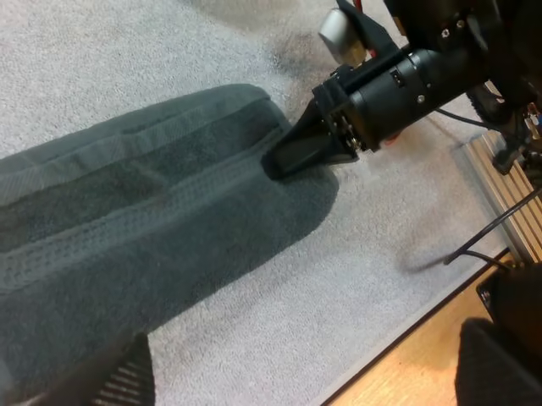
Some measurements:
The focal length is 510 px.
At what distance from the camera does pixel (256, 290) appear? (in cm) 36.2 cm
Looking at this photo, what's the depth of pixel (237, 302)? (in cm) 35.2 cm
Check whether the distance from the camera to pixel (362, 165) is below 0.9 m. Yes
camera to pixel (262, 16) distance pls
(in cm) 48.6 cm
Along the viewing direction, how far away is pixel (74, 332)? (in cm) 28.6 cm
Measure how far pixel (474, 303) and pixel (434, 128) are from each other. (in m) 0.179 m
